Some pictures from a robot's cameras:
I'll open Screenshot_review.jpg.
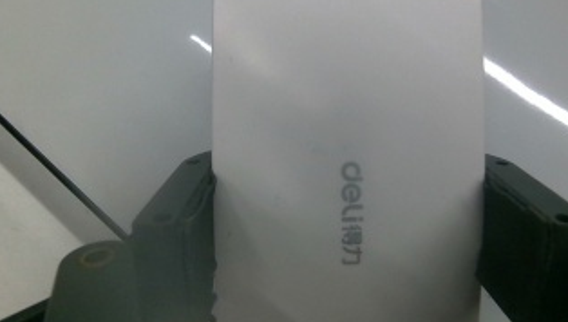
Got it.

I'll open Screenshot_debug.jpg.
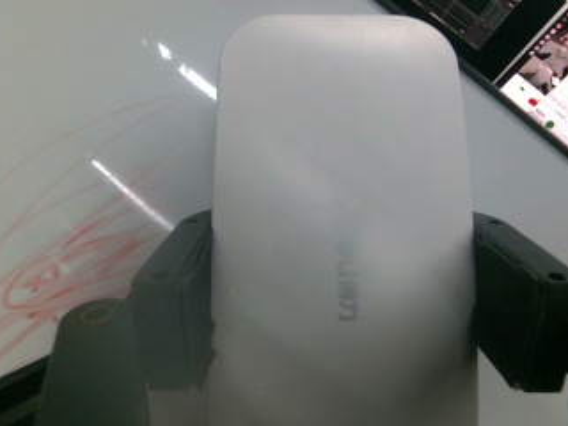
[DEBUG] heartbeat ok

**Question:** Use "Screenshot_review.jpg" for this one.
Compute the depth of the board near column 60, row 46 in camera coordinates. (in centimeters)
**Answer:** 15.6 centimeters.

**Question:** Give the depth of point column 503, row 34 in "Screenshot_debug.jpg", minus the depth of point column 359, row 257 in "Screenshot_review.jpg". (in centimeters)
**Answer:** 123.1 centimeters.

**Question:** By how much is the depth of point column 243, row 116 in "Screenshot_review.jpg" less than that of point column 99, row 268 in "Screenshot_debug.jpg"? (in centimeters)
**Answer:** 4.4 centimeters.

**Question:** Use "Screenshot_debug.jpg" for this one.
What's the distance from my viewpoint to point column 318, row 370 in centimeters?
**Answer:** 8.1 centimeters.

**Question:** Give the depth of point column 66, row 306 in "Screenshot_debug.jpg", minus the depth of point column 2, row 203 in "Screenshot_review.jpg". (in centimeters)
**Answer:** -5.1 centimeters.

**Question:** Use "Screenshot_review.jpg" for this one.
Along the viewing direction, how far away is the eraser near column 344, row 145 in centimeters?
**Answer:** 8.3 centimeters.

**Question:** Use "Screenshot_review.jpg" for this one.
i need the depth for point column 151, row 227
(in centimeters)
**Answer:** 6.9 centimeters.

